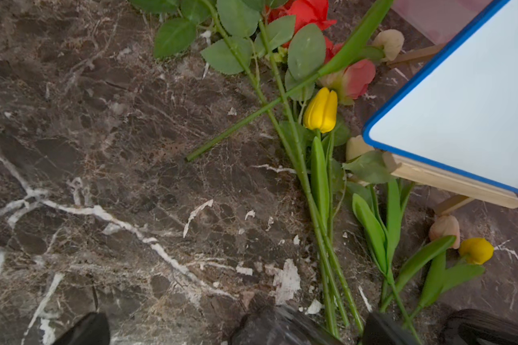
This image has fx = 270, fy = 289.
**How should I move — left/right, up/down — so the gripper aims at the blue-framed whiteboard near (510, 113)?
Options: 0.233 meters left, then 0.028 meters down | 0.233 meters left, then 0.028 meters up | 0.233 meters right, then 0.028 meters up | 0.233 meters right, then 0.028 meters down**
0.233 meters right, then 0.028 meters up

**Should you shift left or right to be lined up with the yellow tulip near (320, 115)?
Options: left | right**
right

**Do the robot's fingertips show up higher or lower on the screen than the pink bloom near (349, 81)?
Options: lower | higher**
lower

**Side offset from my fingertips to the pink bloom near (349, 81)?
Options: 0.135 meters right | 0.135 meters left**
0.135 meters right

